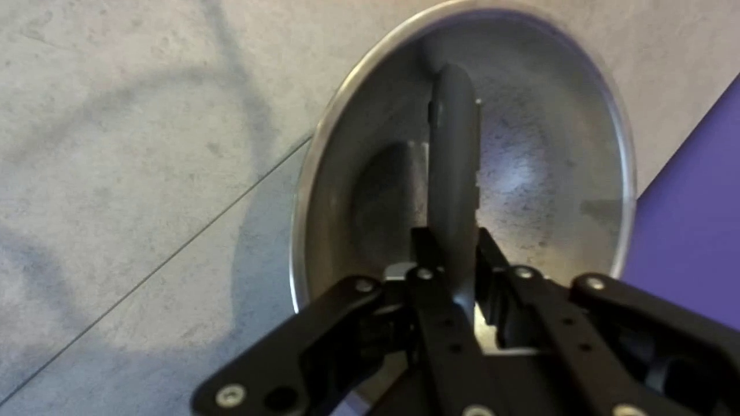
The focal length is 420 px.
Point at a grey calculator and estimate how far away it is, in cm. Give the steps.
Location: (455, 156)
Edges: (428, 194), (478, 195)
Apparent span = √((478 - 428)² + (195 - 194)²) = 50 px
Real span ≈ 1.9 cm
Depth = focal length × real span / apparent span = 420 × 1.9 / 50 = 16.0 cm
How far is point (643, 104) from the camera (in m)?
0.35
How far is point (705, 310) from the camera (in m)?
0.32
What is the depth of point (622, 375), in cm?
7.7
